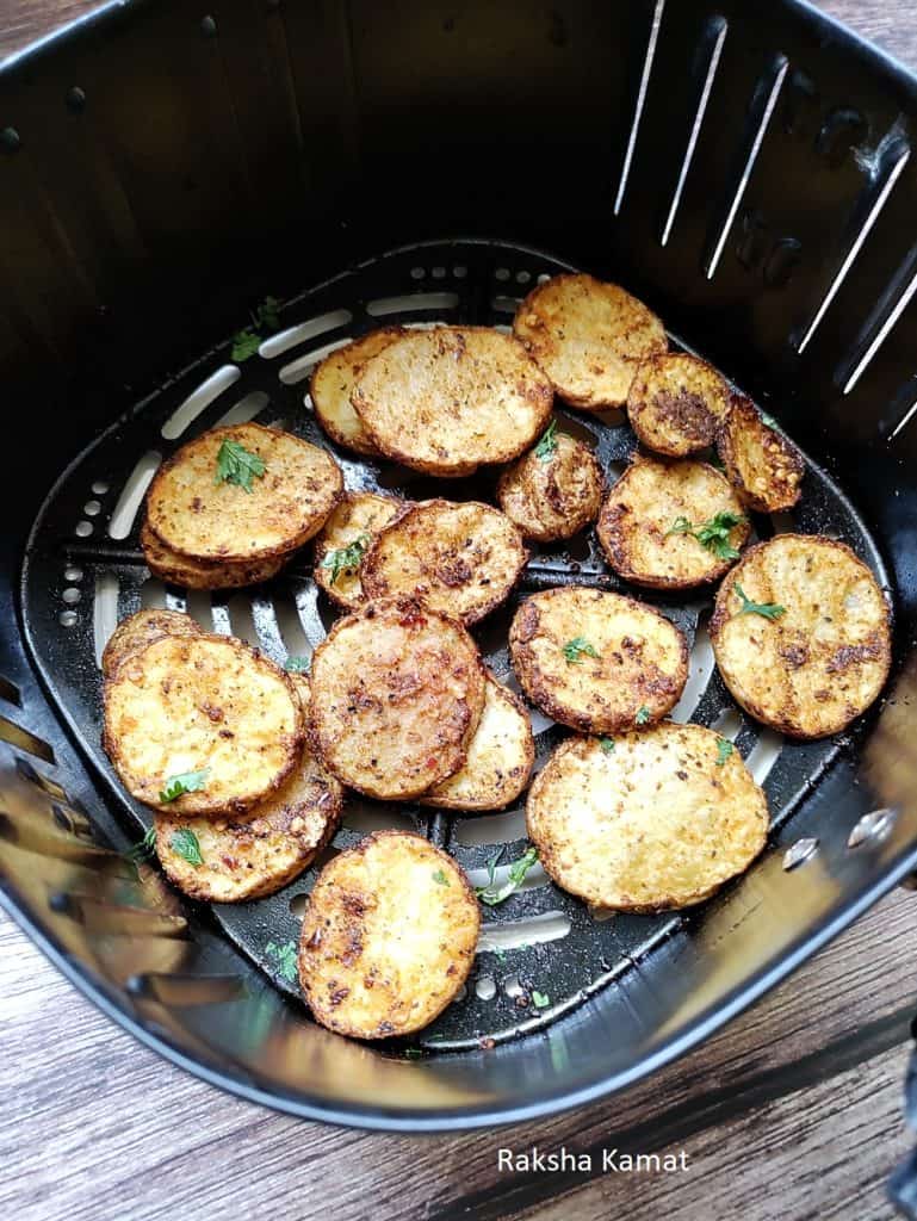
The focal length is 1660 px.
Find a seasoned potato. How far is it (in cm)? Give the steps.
Location: (646, 817)
Opposite edges: (528, 824), (766, 810)
Size in the image = √((766 - 528)² + (824 - 810)²) = 238 px
Physical size ≈ 6.0 cm
Distance = focal length × physical size / size in the image = 1660 × 6.0 / 238 = 41.8 cm
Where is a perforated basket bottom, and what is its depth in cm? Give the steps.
Location: (297, 619)
Opposite edges: (168, 388), (675, 924)
Size in the image = √((675 - 168)² + (924 - 388)²) = 738 px
Physical size ≈ 20.1 cm
Distance = focal length × physical size / size in the image = 1660 × 20.1 / 738 = 45.2 cm
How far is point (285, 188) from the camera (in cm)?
47.1
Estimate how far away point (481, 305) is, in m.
0.494
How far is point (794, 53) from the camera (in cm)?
41.5
